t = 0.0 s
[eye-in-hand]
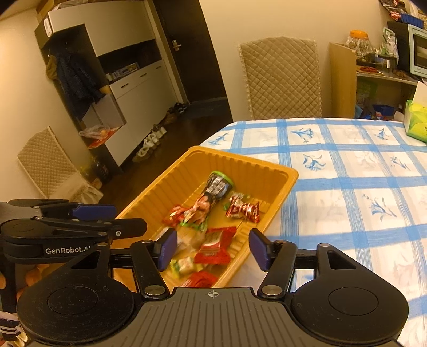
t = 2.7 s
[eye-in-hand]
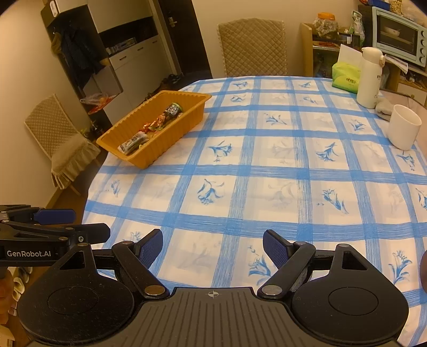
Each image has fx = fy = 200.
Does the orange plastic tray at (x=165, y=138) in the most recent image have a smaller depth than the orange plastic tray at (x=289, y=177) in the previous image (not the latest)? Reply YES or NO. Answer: NO.
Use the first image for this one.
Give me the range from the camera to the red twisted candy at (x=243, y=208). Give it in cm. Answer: 30.1cm.
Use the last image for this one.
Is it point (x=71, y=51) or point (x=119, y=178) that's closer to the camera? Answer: Point (x=119, y=178).
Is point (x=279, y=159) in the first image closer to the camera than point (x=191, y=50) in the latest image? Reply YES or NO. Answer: YES.
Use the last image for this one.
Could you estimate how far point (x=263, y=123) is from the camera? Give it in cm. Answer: 45.0cm.
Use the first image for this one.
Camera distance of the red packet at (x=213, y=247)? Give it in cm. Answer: 25.0cm.
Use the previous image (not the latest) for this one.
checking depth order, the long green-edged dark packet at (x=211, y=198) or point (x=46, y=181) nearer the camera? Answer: The long green-edged dark packet at (x=211, y=198).
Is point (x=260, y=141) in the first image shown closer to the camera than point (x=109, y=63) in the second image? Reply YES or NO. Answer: YES.
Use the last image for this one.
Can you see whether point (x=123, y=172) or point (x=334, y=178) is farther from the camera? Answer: Point (x=123, y=172).
